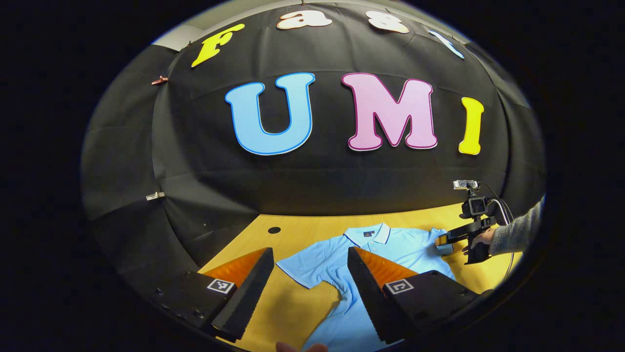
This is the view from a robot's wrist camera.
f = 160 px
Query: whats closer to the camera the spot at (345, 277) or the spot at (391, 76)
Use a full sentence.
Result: Out of the spot at (345, 277) and the spot at (391, 76), closest to the camera is the spot at (345, 277).
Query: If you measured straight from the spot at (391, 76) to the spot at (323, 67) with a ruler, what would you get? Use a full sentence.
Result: The straight-line distance between the spot at (391, 76) and the spot at (323, 67) is 23.9 cm.
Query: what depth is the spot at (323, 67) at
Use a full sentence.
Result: The spot at (323, 67) appears at a camera distance of 40.2 cm.
